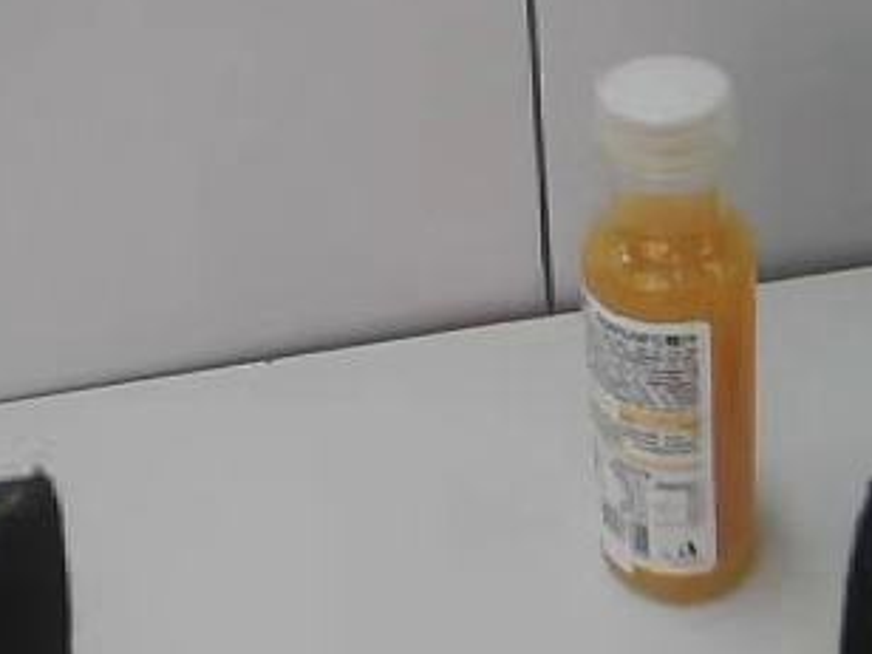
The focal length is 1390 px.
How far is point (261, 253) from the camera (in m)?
0.58
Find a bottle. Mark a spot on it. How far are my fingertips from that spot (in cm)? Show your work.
Where the fingertips would meet: pixel (451, 590), depth ≈ 12.0 cm
Bottle: pixel (666, 256), depth ≈ 40.2 cm
Forward = object depth − fingertip depth = 40.2 − 12.0 = 28.2 cm
Right of the fingertips ≈ 6.7 cm
Down from the fingertips ≈ -2.0 cm
Total distance = √(forward² + right² + down²) = √(28.2² + 6.7² + (-2.0)²) = 29.1 cm
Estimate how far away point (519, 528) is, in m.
0.51
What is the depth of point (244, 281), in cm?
58.3
